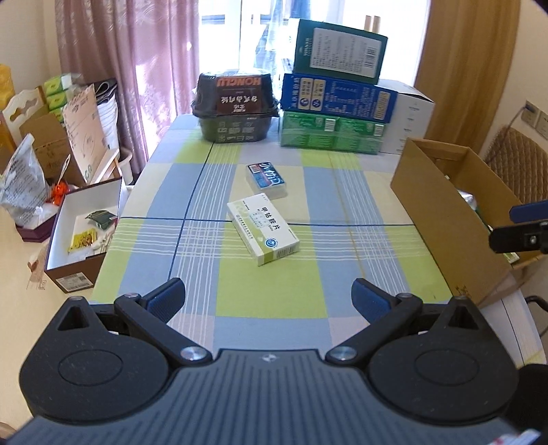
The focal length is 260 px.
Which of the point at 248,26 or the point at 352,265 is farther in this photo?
the point at 248,26

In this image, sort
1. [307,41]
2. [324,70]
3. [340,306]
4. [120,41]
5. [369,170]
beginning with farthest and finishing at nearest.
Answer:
[120,41], [369,170], [324,70], [307,41], [340,306]

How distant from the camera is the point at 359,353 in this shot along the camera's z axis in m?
0.060

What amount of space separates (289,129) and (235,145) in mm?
138

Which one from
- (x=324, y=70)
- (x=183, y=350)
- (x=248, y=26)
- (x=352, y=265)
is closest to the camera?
(x=183, y=350)

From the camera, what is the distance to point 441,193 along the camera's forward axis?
0.363 meters

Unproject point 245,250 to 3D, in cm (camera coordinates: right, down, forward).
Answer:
(-3.7, 4.9, 39.1)

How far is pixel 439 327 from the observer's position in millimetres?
64

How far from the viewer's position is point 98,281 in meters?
0.318

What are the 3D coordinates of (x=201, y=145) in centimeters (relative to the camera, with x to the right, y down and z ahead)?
(-16.7, -18.2, 60.2)

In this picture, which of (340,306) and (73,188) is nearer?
(340,306)

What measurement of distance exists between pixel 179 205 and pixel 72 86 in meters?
1.141

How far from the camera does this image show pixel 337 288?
350mm

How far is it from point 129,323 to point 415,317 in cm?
10.4

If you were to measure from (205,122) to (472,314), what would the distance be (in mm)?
602

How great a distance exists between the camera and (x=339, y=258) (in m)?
0.391

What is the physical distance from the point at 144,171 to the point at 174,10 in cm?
120.0

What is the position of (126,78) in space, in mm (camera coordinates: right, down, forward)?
(-867, -849, 1207)

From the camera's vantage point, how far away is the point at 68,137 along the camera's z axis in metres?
0.771

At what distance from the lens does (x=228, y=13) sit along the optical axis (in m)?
1.208

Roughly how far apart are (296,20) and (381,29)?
25.52 inches

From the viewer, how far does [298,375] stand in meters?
0.053

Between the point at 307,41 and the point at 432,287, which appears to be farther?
the point at 307,41
